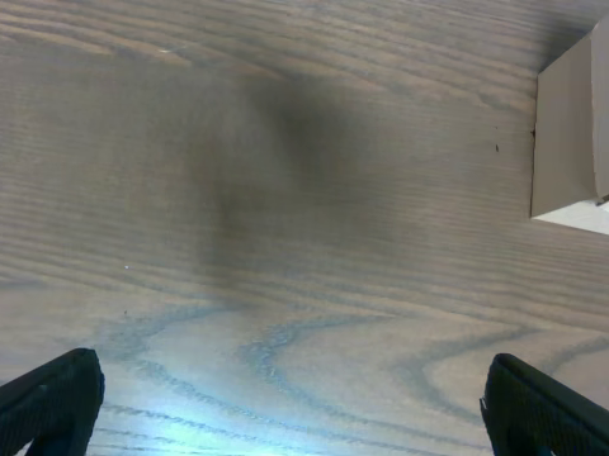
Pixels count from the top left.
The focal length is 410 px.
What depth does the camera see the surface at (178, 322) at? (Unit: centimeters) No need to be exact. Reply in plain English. About 28 centimetres.
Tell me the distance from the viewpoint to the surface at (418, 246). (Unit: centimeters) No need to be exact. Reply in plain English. That's 32 centimetres.
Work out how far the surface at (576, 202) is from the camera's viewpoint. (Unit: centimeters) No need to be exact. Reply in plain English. Roughly 29 centimetres from the viewpoint.
